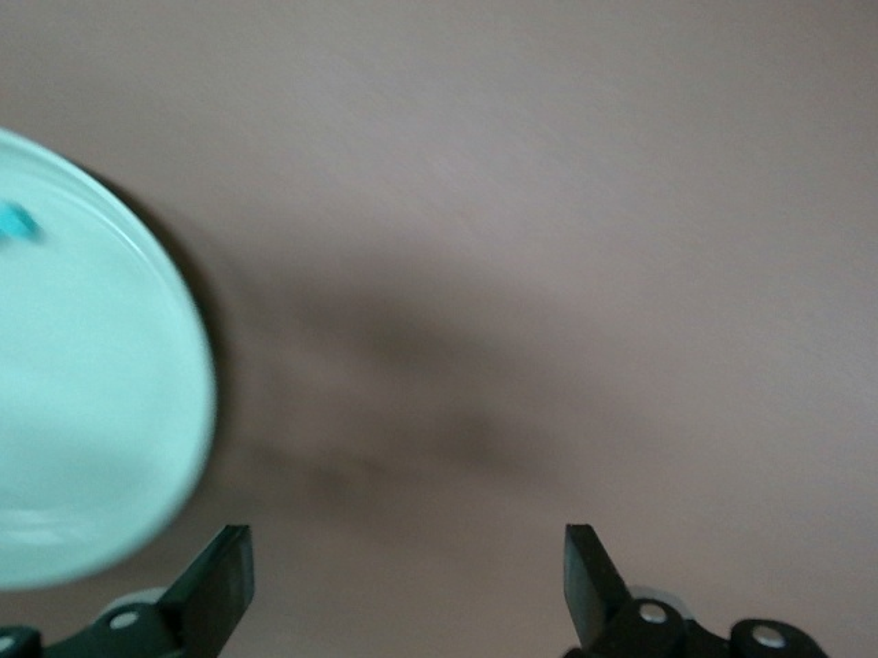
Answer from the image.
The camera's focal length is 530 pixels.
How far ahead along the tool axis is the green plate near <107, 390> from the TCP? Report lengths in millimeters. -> Looks like 81mm.
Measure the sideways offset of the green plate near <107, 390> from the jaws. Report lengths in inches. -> 5.7in to the left or so.
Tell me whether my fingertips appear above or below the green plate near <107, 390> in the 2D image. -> The fingertips appear below the green plate near <107, 390> in the 2D image.
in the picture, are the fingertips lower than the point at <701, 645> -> No.
